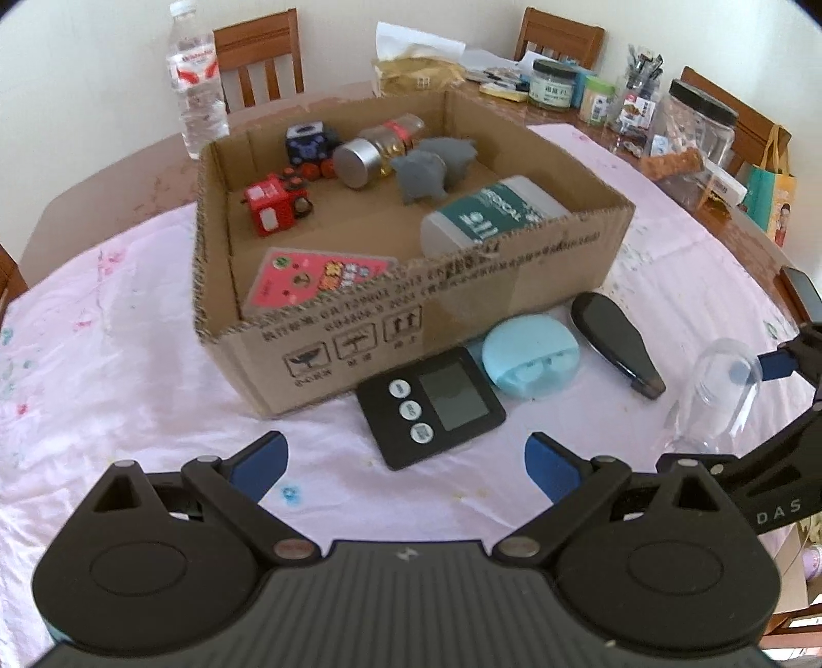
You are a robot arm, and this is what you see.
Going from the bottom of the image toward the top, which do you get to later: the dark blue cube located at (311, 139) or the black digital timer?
the dark blue cube
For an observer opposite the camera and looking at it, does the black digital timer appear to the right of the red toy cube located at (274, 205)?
no
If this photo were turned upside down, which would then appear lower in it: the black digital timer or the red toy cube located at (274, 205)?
the red toy cube
